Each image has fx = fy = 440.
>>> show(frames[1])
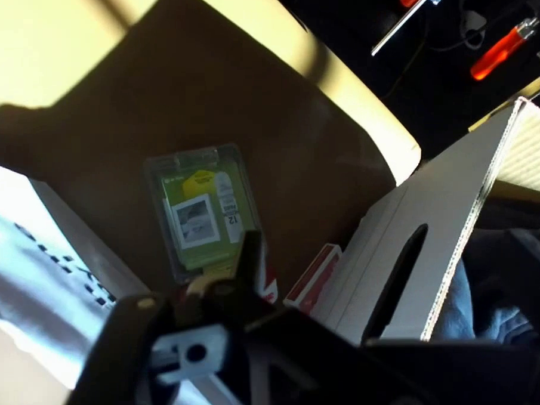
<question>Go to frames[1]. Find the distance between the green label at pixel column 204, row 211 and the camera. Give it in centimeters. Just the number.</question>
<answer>43.7</answer>
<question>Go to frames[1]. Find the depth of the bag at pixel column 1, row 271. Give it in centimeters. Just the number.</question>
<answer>17.8</answer>
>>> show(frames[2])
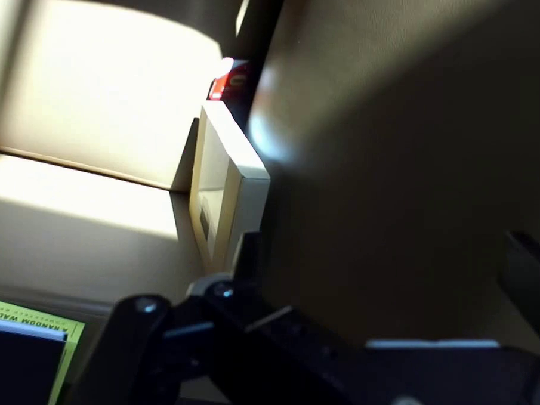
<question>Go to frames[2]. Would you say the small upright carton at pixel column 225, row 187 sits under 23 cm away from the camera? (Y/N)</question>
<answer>N</answer>
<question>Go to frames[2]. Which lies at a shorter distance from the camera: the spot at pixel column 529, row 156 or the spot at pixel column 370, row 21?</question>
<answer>spot at pixel column 529, row 156</answer>
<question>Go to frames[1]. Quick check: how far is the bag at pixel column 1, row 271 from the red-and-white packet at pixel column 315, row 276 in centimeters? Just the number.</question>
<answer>34.7</answer>
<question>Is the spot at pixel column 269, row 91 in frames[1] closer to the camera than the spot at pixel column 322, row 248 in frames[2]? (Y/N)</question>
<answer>N</answer>
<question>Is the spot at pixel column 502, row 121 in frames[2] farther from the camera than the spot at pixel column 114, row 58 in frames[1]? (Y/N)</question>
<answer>N</answer>
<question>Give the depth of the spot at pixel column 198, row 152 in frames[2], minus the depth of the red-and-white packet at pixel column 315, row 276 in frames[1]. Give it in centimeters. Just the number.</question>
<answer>9.8</answer>
